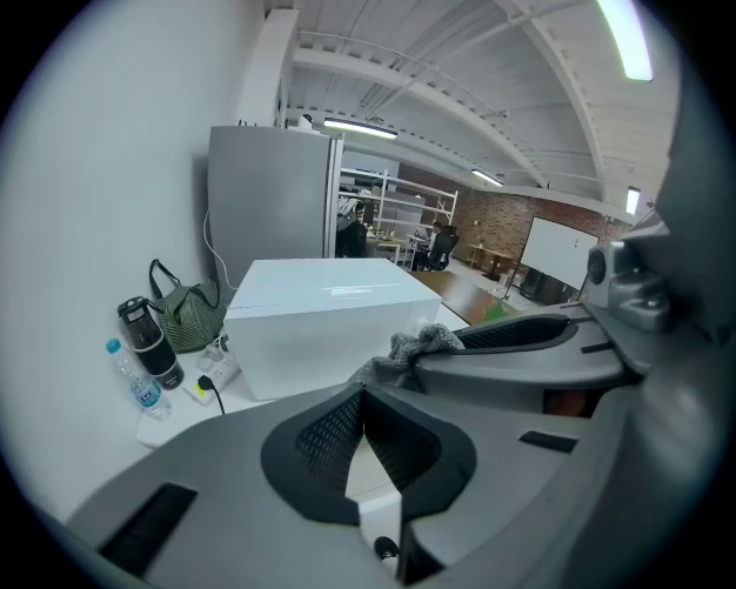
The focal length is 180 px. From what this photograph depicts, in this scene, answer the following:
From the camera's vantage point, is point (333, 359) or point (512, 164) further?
point (512, 164)

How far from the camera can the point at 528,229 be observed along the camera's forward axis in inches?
128.63

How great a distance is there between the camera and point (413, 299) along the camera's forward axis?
0.377 m

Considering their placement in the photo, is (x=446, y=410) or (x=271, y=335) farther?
(x=271, y=335)

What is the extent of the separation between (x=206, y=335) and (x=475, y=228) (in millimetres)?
5782

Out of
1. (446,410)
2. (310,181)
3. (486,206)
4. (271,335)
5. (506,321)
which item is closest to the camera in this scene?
(446,410)

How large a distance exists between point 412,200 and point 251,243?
158.42 inches

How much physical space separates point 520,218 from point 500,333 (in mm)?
5298

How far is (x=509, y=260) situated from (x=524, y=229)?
85.9cm

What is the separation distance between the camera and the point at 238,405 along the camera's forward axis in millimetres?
321

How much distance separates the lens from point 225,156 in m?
0.460

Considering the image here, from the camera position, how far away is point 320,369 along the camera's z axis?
14.32 inches

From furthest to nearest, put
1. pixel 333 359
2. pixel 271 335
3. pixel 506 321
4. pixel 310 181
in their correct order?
pixel 310 181 > pixel 333 359 > pixel 271 335 > pixel 506 321

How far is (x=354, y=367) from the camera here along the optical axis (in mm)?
406

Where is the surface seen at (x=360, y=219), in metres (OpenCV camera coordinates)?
(-0.079, -0.785, 1.756)

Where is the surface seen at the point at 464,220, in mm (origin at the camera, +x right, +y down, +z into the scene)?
(2912, -2206, 4695)

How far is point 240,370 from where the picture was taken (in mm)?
389

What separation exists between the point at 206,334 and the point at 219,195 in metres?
0.527

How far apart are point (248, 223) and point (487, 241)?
5.379 metres

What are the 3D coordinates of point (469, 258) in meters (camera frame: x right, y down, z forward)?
(2.961, -1.048, 4.702)

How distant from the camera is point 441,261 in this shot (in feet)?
11.203

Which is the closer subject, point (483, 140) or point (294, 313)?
point (294, 313)

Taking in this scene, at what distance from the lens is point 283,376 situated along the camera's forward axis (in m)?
0.334
